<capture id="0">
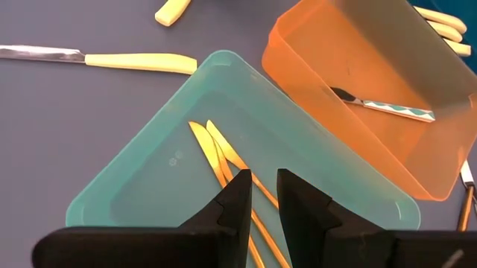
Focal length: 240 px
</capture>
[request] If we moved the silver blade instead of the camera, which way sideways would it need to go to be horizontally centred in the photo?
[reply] right
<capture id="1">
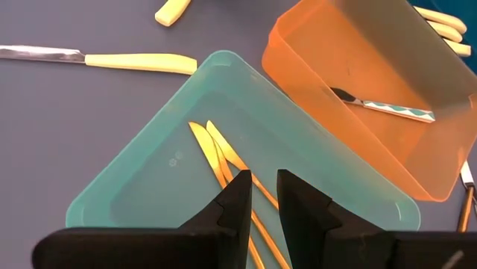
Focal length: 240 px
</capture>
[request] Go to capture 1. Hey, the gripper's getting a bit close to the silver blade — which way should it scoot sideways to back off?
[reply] right
